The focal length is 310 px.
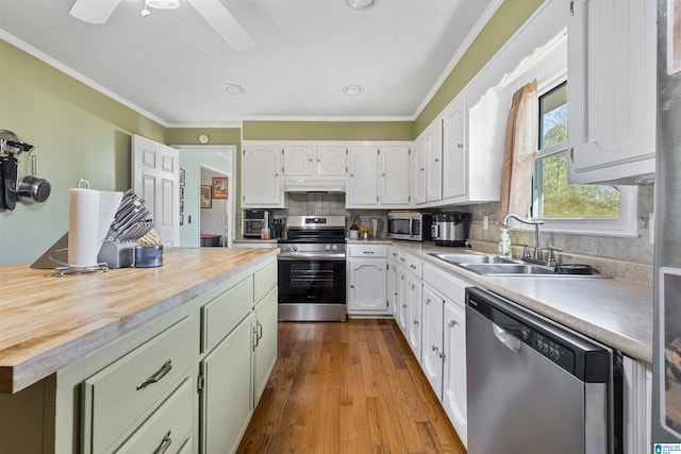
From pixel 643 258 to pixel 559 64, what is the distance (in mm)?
1276

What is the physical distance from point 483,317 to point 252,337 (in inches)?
44.2

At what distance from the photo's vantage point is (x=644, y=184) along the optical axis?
109 centimetres

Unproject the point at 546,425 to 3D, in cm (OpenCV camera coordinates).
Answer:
(54, 53, 81)

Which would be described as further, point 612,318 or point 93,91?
point 93,91

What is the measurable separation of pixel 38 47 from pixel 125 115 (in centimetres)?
108

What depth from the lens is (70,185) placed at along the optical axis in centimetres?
277

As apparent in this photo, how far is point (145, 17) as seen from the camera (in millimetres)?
2023

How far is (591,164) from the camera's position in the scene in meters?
0.98

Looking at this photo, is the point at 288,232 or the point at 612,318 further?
the point at 288,232

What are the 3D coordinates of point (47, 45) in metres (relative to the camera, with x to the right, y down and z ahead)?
(-2.27, -1.41, 2.36)

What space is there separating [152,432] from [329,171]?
3323mm

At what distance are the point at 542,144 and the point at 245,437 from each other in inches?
99.4

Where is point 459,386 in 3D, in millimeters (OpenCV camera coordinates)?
(582, 783, 1500)

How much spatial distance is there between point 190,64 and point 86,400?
9.28ft

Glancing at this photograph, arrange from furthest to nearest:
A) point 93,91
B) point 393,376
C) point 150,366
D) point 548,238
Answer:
point 93,91 > point 393,376 > point 548,238 > point 150,366

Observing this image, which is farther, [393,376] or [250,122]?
[250,122]

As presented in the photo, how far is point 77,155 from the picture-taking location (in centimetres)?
284

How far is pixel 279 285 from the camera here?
3.44 meters

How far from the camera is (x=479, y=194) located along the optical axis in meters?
2.16

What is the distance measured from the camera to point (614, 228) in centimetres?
131

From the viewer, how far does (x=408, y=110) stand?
366cm

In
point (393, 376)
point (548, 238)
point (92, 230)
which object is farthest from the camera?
point (393, 376)
